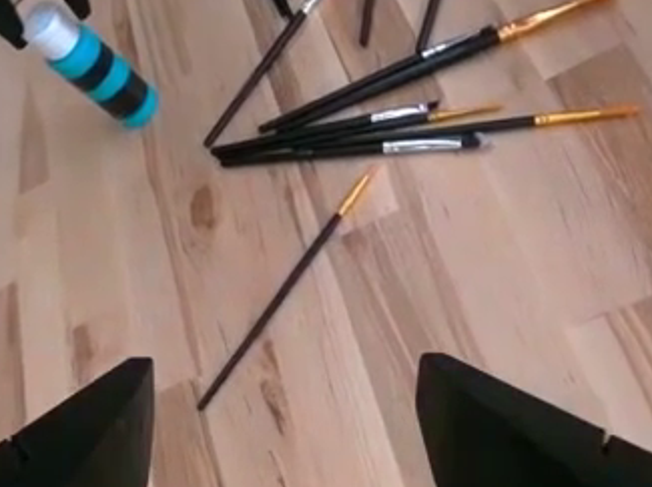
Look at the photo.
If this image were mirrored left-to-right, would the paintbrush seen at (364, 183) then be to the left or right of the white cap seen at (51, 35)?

Left

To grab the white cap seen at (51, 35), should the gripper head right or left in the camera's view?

Left

